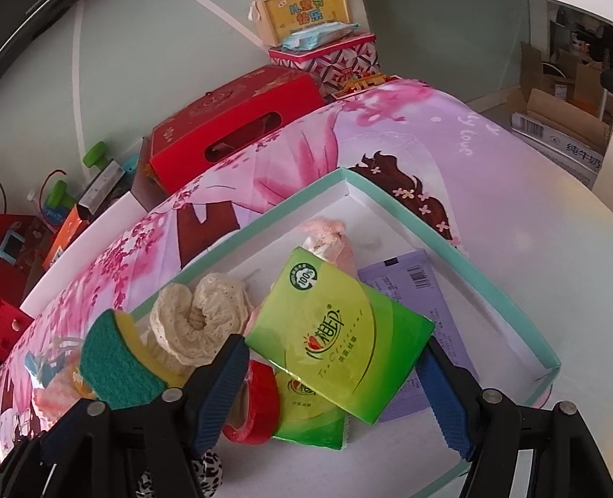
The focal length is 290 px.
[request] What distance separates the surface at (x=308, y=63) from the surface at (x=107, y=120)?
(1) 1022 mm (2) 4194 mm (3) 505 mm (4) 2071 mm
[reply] (3) 505 mm
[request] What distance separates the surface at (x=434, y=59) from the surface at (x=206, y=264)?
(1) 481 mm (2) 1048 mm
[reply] (2) 1048 mm
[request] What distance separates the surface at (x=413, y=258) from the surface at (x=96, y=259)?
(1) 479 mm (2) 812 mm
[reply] (1) 479 mm
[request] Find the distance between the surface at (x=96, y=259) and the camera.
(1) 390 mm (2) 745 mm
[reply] (1) 390 mm
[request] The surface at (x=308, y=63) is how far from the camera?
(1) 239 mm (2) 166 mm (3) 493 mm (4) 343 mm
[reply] (3) 493 mm
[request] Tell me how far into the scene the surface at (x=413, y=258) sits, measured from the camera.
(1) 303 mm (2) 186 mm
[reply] (2) 186 mm
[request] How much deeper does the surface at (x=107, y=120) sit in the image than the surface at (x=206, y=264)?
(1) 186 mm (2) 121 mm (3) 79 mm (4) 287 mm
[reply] (4) 287 mm
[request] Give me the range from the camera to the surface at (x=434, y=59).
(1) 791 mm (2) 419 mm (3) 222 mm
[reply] (1) 791 mm
